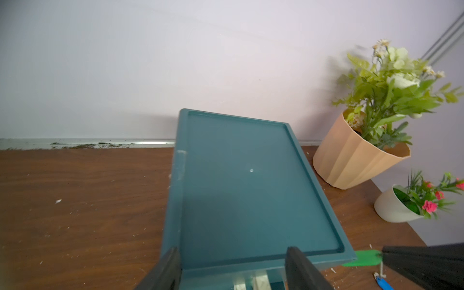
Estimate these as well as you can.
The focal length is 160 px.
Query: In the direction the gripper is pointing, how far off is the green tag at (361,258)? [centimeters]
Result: 5.2 cm
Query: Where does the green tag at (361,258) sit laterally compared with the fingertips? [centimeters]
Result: 14.5 cm to the right
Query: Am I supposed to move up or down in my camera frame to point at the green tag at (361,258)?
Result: down
